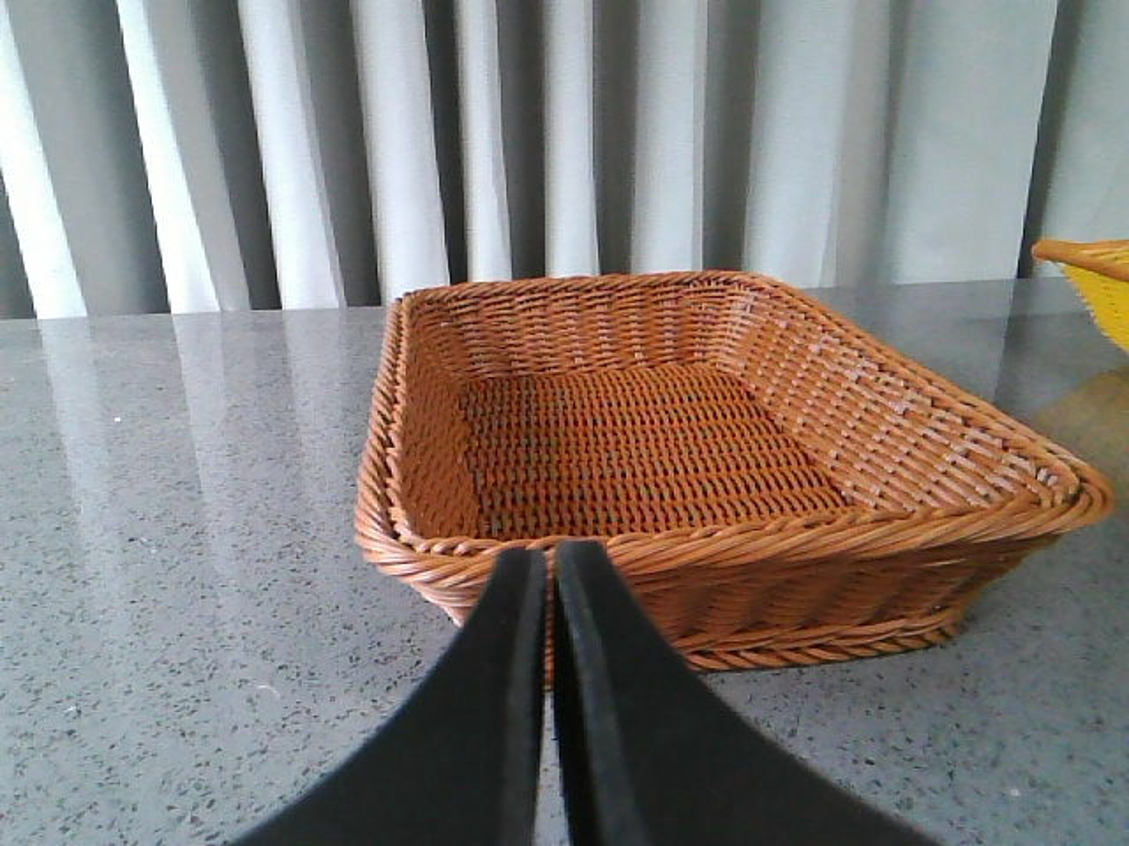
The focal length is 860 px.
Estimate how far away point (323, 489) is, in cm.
43.1
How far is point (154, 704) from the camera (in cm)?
28.7
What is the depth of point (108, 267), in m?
0.740
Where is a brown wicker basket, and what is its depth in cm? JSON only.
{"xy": [741, 538], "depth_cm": 24.6}
